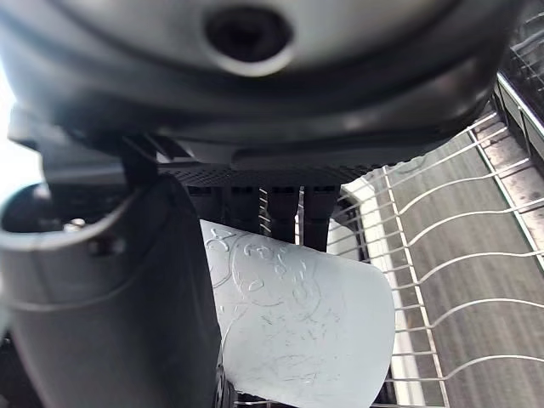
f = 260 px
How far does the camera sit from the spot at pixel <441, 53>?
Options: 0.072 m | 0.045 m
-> 0.045 m
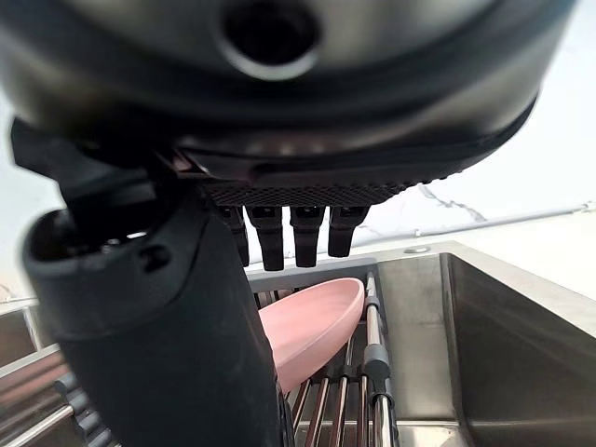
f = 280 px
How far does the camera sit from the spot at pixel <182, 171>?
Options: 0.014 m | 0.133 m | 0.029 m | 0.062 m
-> 0.062 m
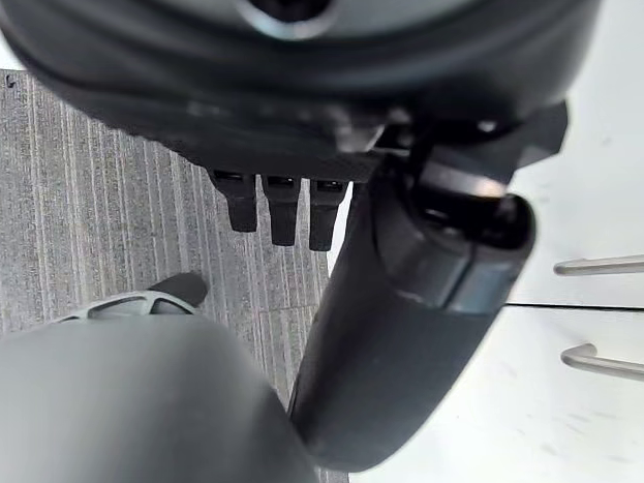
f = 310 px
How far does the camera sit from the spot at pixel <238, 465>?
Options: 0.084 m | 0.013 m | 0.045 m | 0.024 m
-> 0.084 m
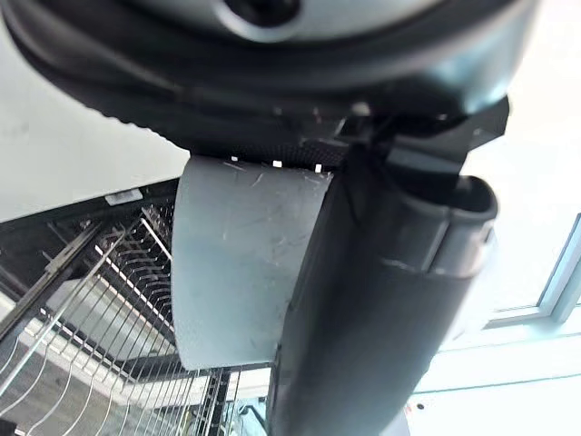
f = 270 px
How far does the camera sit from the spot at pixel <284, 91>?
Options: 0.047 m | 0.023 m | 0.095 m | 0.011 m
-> 0.047 m
